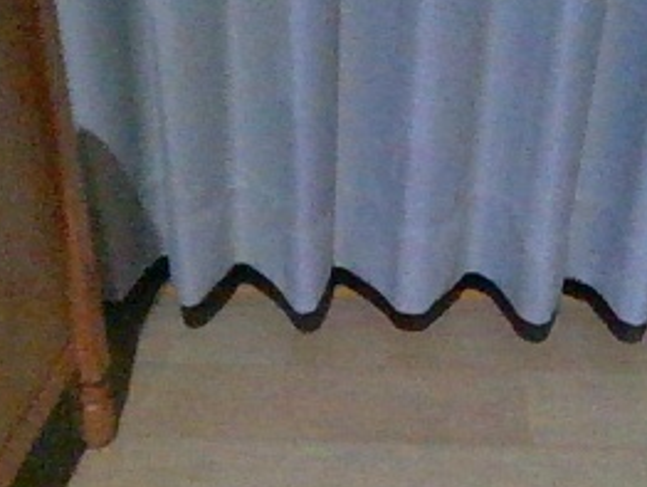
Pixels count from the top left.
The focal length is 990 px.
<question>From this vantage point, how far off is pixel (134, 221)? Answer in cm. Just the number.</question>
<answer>113.2</answer>
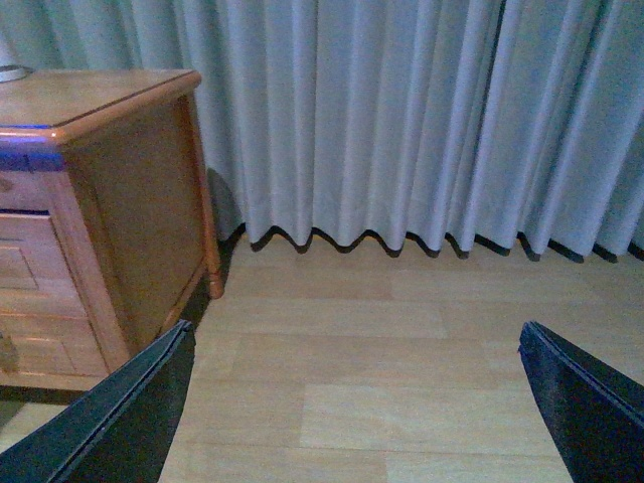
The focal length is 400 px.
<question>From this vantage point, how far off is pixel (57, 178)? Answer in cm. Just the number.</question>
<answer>43.5</answer>
